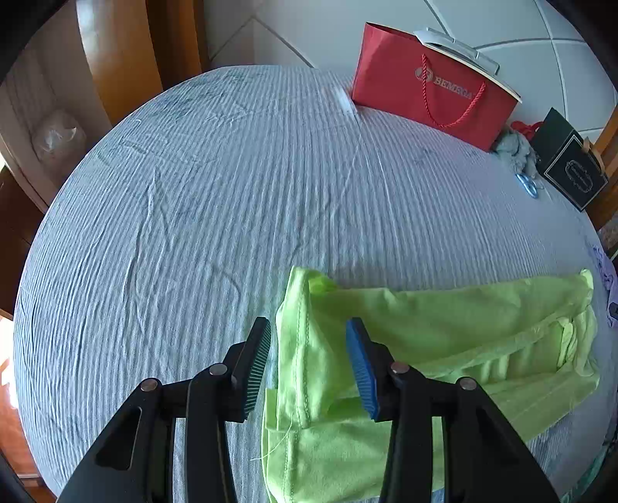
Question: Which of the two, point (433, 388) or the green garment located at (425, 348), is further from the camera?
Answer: green garment located at (425, 348)

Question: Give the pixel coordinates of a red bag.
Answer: (433, 81)

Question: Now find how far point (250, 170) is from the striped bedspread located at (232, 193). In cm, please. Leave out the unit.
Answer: 3.7

